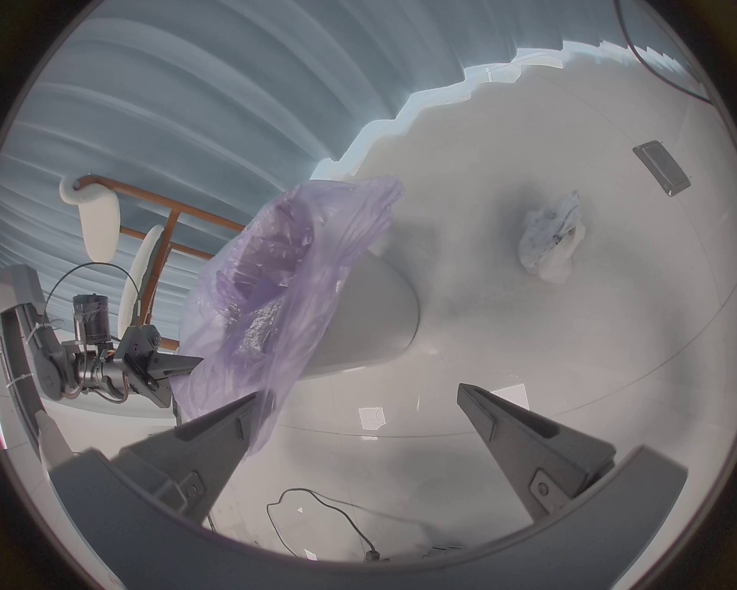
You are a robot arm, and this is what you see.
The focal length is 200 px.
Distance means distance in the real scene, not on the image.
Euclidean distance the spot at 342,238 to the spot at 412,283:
0.240 metres
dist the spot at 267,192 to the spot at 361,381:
0.719 metres
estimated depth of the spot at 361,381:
0.369 metres
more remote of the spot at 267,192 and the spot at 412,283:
the spot at 267,192
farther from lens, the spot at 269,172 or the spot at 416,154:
the spot at 269,172
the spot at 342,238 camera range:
0.140 metres
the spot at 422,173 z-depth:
0.397 metres
